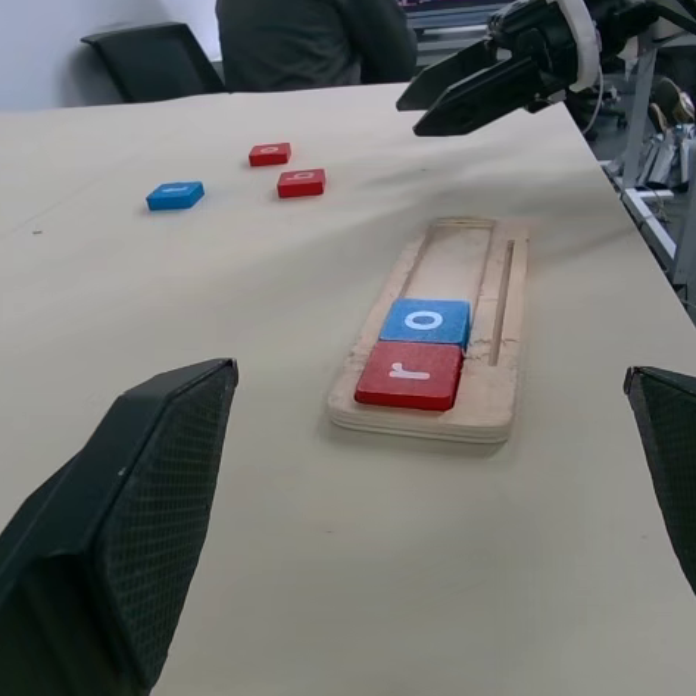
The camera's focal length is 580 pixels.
Estimate the red block at pixel x=411, y=375's real width, not how big it looks in the image. Report lengths in cm.
3.1 centimeters
